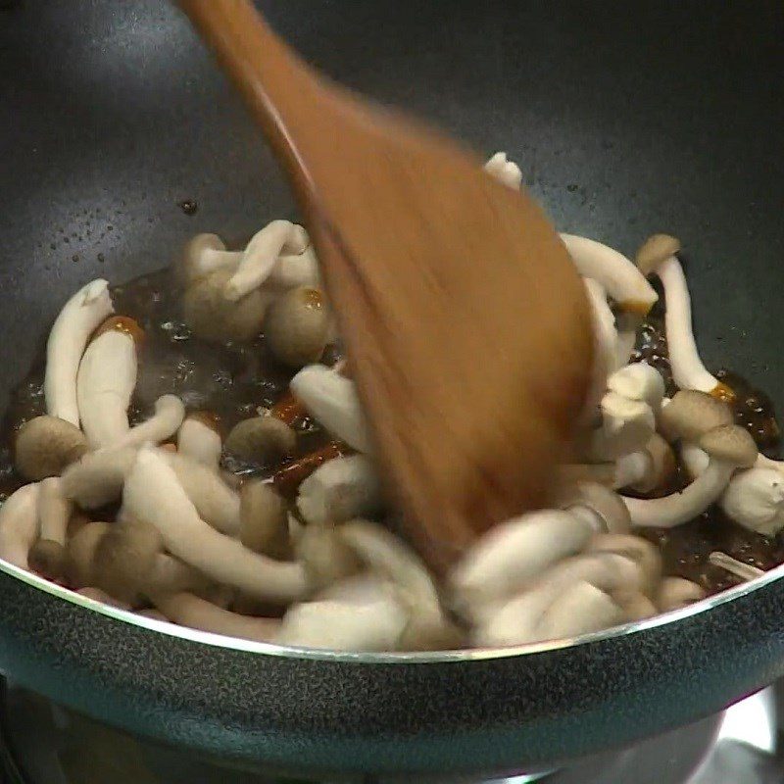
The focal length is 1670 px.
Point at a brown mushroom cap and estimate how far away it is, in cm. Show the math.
Location: (125, 559)
Edge pixels: (110, 594), (142, 522)
Size in the image = sqrt((142 - 110)**2 + (594 - 522)**2) = 79 px
True size ~ 1.8 cm
Depth = focal length * true size / size in the image = 1670 * 1.8 / 79 = 38.1 cm
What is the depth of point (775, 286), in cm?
47.4
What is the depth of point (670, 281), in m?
0.480
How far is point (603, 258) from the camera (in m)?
0.475
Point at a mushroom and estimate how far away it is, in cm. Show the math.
Location: (201, 537)
Edge pixels: (128, 476), (295, 600)
Size in the image = sqrt((295 - 128)**2 + (600 - 476)**2) = 208 px
True size ~ 4.9 cm
Depth = focal length * true size / size in the image = 1670 * 4.9 / 208 = 39.3 cm
